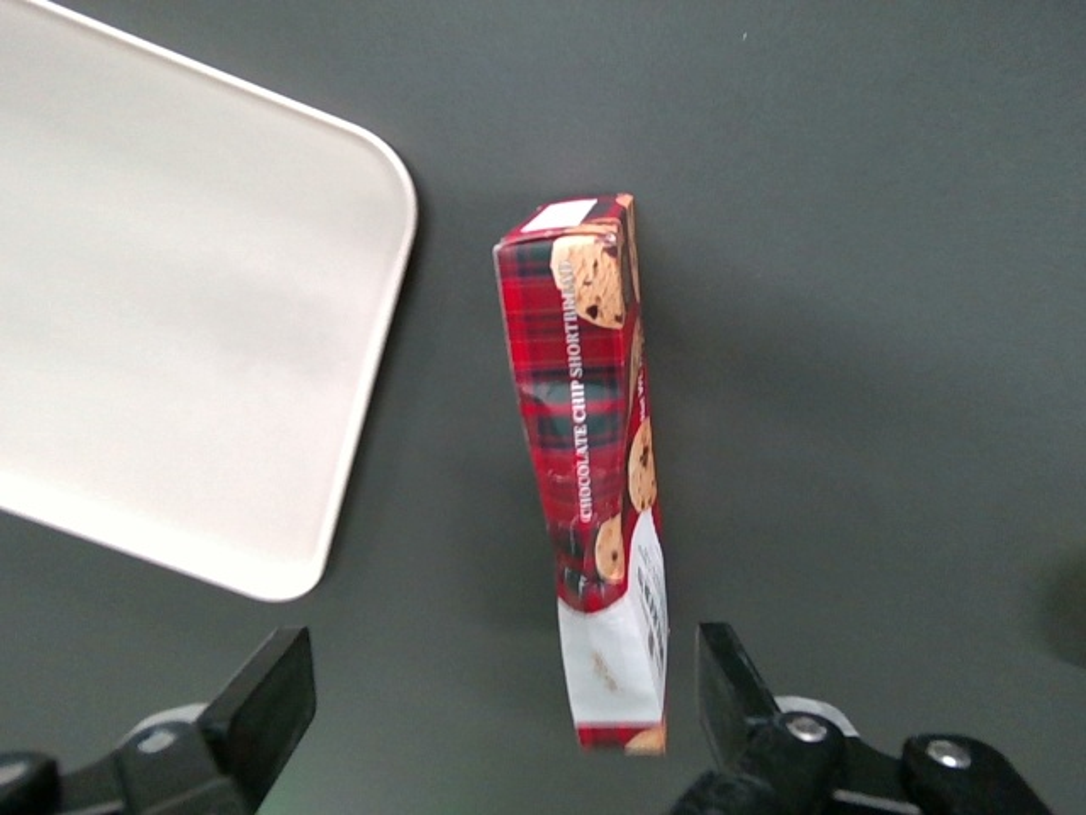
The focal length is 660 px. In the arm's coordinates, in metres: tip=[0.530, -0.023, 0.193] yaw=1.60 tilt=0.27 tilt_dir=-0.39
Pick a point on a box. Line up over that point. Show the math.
Box: pixel (586, 459)
Spot straight below the gripper: (536, 473)
Error right in the image: about 0.018 m
Error up in the image: about 0.007 m
Image right, in the arm's axes = (cos(yaw), sin(yaw)) = (cos(1.60), sin(1.60)) = (-0.029, 1.000)
Image up, in the arm's axes = (-sin(yaw), cos(yaw)) = (-1.000, -0.029)
Move = error right * image right + error up * image up = 0.018 * (-0.029, 1.000) + 0.007 * (-1.000, -0.029) = (-0.008, 0.018) m
Target = tip + move = (0.530, -0.023) + (-0.008, 0.018) = (0.522, -0.005) m
Distance to move = sqrt((-0.008)^2 + 0.018^2) = 0.01970 m
Lined up already (within 0.02 m)? 0.01970 < 0.02, so yes
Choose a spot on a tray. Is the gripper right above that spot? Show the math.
Tray: pixel (187, 325)
Spot straight below the gripper: (536, 473)
Error right in the image: about -0.179 m
Error up in the image: about 0.028 m
Image right, in the arm's axes = (cos(yaw), sin(yaw)) = (cos(1.60), sin(1.60)) = (-0.029, 1.000)
Image up, in the arm's axes = (-sin(yaw), cos(yaw)) = (-1.000, -0.029)
Move = error right * image right + error up * image up = -0.179 * (-0.029, 1.000) + 0.028 * (-1.000, -0.029) = (-0.023, -0.180) m
Target = tip + move = (0.530, -0.023) + (-0.023, -0.180) = (0.507, -0.203) m
Distance to move = sqrt((-0.023)^2 + (-0.180)^2) = 0.181 m
Lined up (within 0.02 m)? 0.181 >= 0.02, so no
